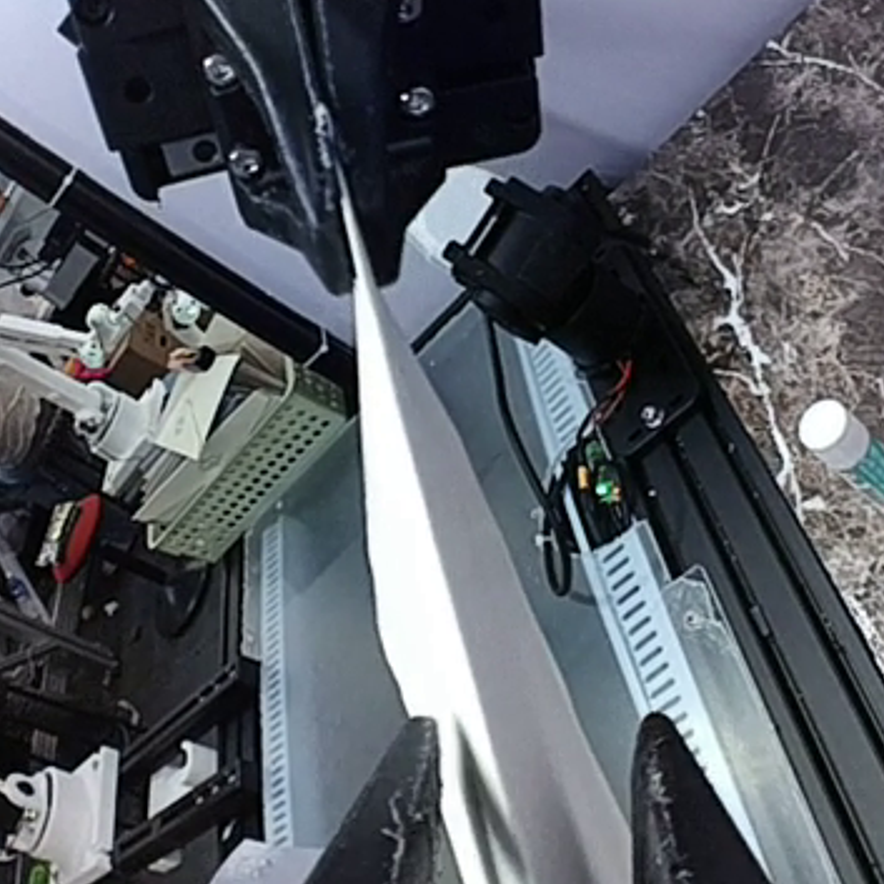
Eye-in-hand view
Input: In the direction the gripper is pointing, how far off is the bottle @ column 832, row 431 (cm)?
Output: 22.1cm
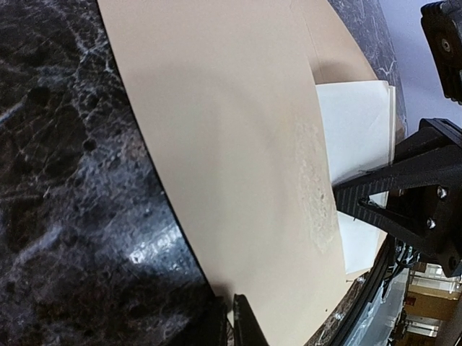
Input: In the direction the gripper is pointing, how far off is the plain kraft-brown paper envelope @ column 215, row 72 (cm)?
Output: 3.2cm
